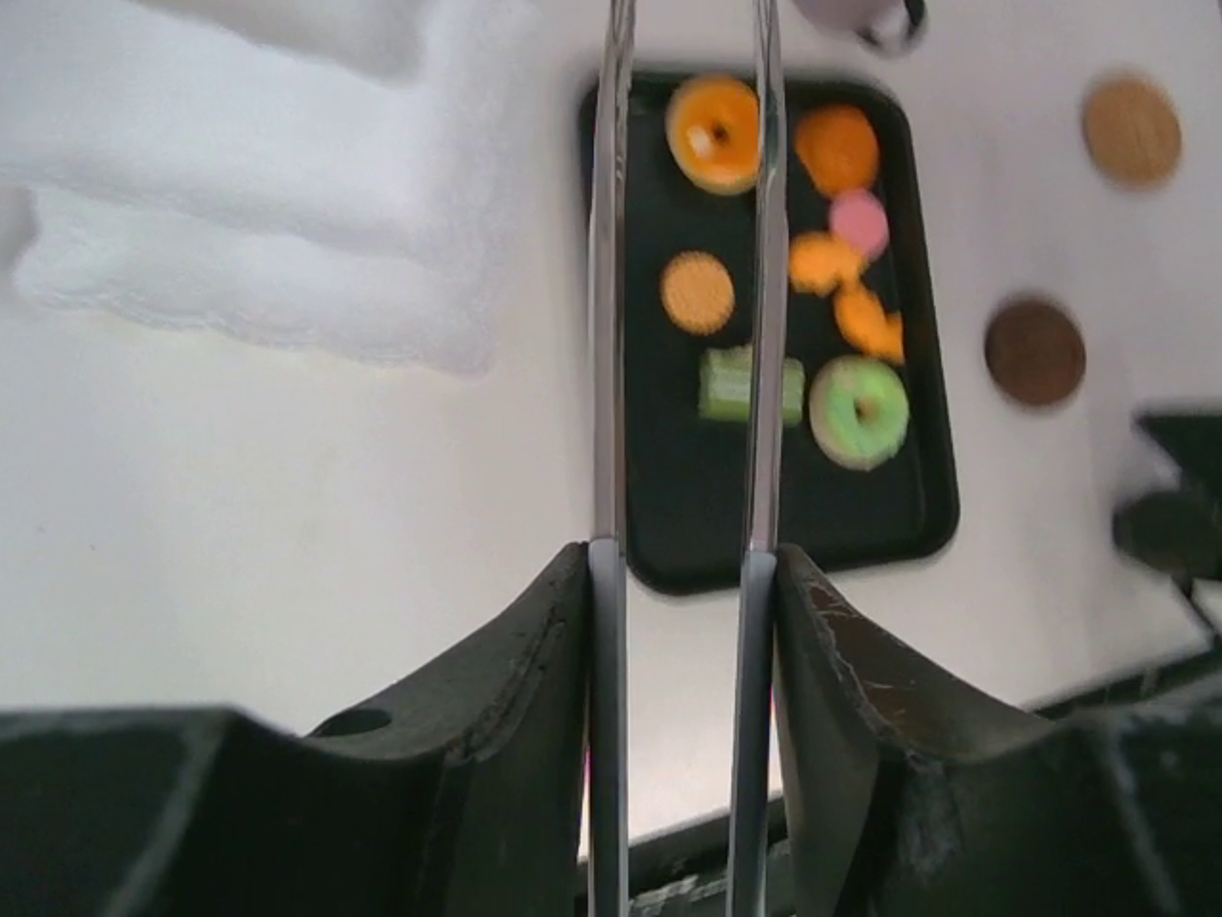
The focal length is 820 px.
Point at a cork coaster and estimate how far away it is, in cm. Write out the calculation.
Position in the image: (1131, 119)
Edges: (1133, 77), (1133, 188)
Size in pixels = 188 − 77 = 111 px
Actual size ≈ 9.5 cm
Distance = focal length × actual size / size in pixels = 820 × 9.5 / 111 = 70.2 cm
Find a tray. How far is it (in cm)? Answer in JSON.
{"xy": [865, 516], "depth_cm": 57.3}
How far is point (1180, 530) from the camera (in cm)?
57.1
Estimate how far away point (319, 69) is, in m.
0.366
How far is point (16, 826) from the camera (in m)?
0.032
